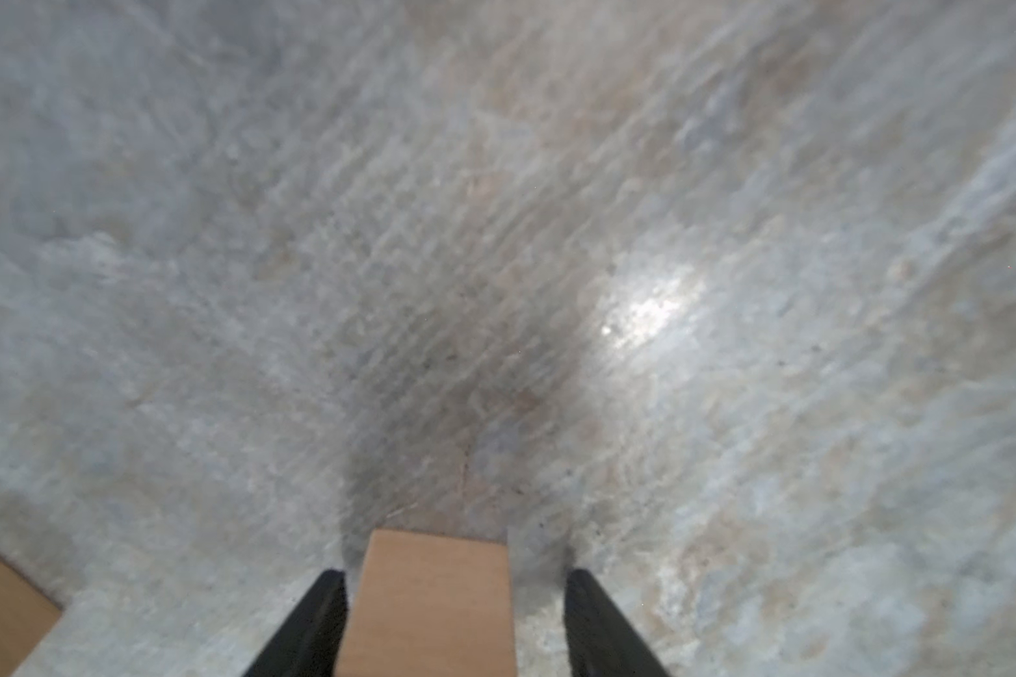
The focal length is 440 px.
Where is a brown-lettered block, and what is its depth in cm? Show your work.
Pixel: (425, 658)
Edges: (346, 625), (513, 625)
Size in the image = 513 − 346 = 167 px
Real size ≈ 2.9 cm
Distance from the camera = focal length × real size / size in the image = 440 × 2.9 / 167 = 7.6 cm
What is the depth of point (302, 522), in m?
0.10
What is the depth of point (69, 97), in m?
0.07
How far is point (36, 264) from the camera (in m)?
0.08
